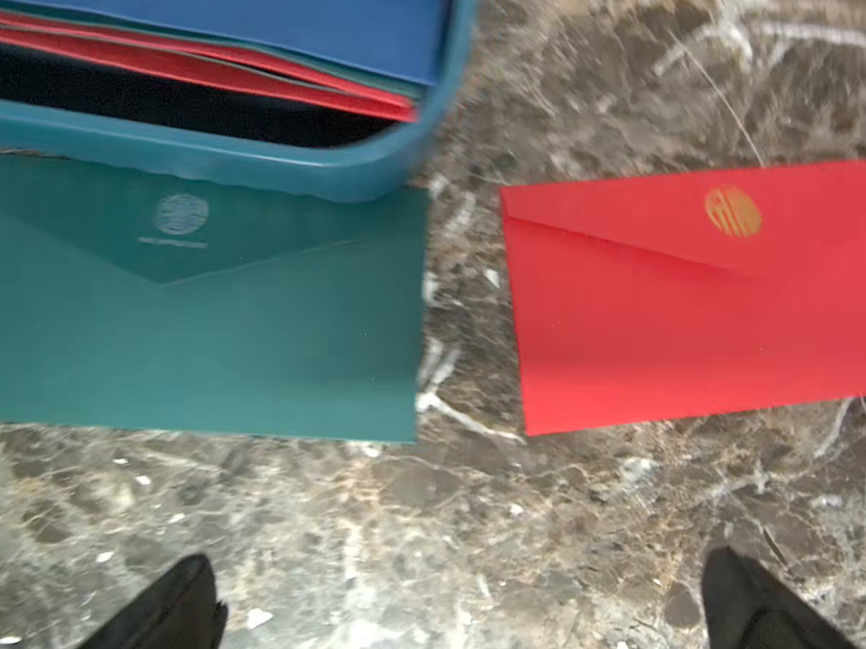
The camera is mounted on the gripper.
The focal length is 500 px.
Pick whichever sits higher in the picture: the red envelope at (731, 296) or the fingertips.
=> the red envelope at (731, 296)
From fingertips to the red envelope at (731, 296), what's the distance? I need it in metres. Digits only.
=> 0.200
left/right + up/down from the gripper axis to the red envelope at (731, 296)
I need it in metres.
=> 0.129 to the right and 0.020 down
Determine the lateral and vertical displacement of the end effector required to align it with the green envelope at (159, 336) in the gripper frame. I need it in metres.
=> 0.134 to the left and 0.025 down
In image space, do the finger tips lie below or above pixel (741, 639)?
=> above
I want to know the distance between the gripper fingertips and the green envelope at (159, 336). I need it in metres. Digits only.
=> 0.183
